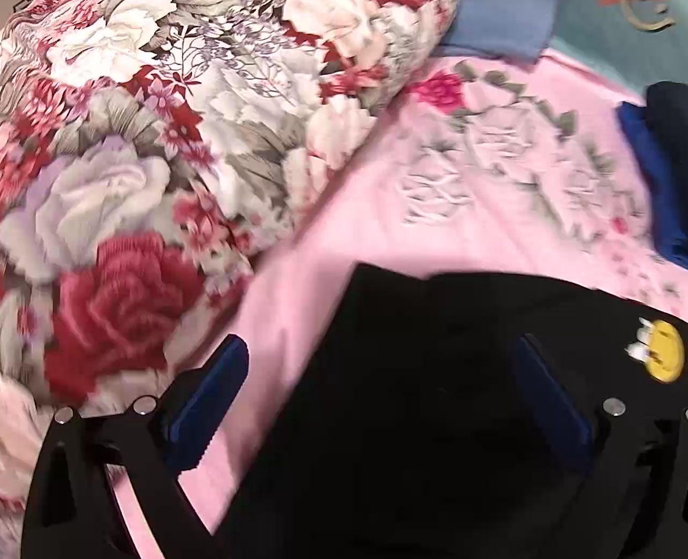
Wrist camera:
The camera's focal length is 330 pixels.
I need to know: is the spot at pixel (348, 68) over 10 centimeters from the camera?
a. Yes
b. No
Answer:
a. Yes
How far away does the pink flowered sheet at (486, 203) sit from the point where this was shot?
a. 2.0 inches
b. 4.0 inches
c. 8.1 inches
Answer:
c. 8.1 inches
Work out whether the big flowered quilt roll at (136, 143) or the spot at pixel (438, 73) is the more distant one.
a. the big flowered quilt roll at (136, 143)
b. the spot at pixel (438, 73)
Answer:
b. the spot at pixel (438, 73)
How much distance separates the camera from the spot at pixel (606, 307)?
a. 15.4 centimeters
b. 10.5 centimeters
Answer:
a. 15.4 centimeters
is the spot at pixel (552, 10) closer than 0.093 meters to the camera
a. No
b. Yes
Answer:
a. No
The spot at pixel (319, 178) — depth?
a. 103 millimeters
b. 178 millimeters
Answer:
b. 178 millimeters
